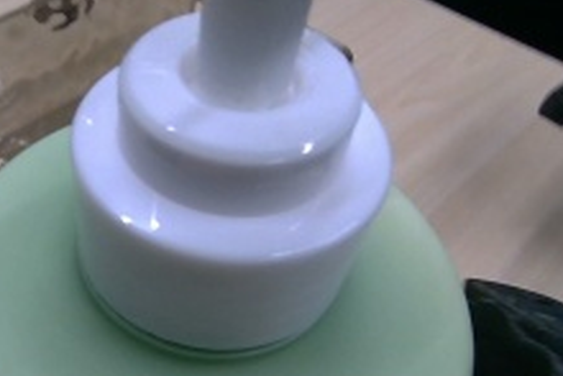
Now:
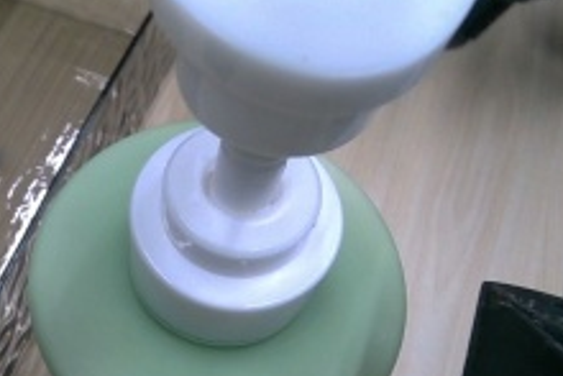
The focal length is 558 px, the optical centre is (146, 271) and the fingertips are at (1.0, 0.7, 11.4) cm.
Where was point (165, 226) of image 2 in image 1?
[115, 121]
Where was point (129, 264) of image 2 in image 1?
[75, 223]
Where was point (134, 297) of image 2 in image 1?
[76, 275]
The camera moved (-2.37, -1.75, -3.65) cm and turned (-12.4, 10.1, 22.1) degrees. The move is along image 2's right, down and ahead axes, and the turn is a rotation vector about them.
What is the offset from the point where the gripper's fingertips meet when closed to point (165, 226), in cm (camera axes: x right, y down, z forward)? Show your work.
Same point in image 1: (115, 121)
Lens distortion: small
Without the rotation = (115, 121) rotated by (12.4, -10.1, -22.1) degrees = (-77, 22)
Parallax in x = -77 - 165 = -242 px
Pixels from centre = -77 - 146 = -223 px
Depth = (focal length * move right - pixels from centre * move ahead) / parallax = (558 * (-2.37) - (-223) * (-3.65)) / (-242) = (-1322.46 - 813.95) / (-242) = -2136.41 / (-242) = 8.8 cm
Right of the camera = (x - centre x) * depth / focal length = (165 - 146) * 8.8 / 558 = 0.3 cm
Down from the camera = (y - centre y) * depth / focal length = (226 - 271) * 8.8 / 558 = -0.7 cm
Offset = (right, down, depth) - fingertips = (0.3, -0.7, 8.8) - (1.0, 0.7, 11.4) = (-0.7, -1.4, -2.6) cm
Between the fingers? no
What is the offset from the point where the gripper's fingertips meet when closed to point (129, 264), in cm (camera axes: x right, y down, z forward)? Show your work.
Same point in image 1: (75, 223)
Lens distortion: small
Without the rotation = (75, 223) rotated by (12.4, -10.1, -22.1) degrees = (-69, 148)
Parallax in x = -69 - 129 = -198 px
Pixels from centre = -69 - 146 = -215 px
Depth = (focal length * move right - pixels from centre * move ahead) / parallax = (558 * (-2.37) - (-215) * (-3.65)) / (-198) = (-1322.46 - 784.75) / (-198) = -2107.21 / (-198) = 10.6 cm
Right of the camera = (x - centre x) * depth / focal length = (129 - 146) * 10.6 / 558 = -0.3 cm
Down from the camera = (y - centre y) * depth / focal length = (264 - 271) * 10.6 / 558 = -0.1 cm
Offset = (right, down, depth) - fingertips = (-0.3, -0.1, 10.6) - (1.0, 0.7, 11.4) = (-1.3, -0.8, -0.8) cm
Between the fingers? maybe
